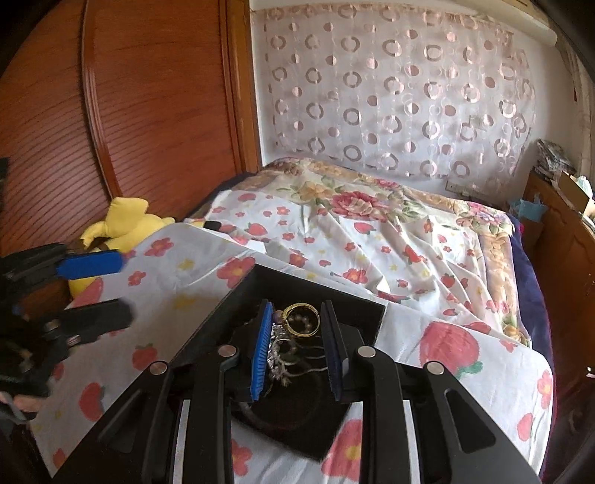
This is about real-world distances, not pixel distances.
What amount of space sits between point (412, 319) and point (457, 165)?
1.798m

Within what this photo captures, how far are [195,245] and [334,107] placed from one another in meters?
1.770

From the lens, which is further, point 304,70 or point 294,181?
point 304,70

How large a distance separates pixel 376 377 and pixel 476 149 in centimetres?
195.6

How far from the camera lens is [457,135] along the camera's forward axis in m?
1.246

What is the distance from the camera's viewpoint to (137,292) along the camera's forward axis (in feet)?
0.866

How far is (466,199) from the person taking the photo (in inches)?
57.74

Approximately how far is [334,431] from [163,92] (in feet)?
3.456

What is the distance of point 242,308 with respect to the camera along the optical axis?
0.206 metres

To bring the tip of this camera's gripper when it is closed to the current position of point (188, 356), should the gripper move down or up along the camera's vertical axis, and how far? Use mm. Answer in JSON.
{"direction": "down", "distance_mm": 45}

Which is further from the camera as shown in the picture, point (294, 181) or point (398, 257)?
point (294, 181)

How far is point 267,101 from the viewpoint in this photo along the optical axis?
69.97 inches

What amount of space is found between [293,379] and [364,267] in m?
0.505

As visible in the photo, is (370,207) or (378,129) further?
(378,129)

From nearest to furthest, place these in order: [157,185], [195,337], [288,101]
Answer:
[195,337] → [157,185] → [288,101]

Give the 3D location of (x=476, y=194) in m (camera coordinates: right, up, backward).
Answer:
(1.446, 0.456, -1.379)

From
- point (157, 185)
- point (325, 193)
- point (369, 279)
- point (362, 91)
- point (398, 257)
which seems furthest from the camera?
point (362, 91)

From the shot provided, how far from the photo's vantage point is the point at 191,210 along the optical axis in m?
0.985

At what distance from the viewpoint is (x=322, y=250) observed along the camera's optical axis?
28.47 inches

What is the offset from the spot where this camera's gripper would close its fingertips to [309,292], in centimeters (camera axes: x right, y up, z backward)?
(1.1, 0.1, -6.8)

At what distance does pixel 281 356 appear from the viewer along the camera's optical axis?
173 mm

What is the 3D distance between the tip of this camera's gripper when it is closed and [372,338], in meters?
0.064

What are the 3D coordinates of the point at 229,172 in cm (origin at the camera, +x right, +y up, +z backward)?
(-35.9, 42.3, -115.3)

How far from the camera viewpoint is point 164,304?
249mm

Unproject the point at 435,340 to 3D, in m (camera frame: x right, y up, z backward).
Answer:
(0.146, -0.094, -0.195)

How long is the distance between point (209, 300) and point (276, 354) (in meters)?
0.124

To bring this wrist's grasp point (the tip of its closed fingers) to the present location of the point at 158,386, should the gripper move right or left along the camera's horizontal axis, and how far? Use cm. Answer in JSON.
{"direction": "left", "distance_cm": 4.5}
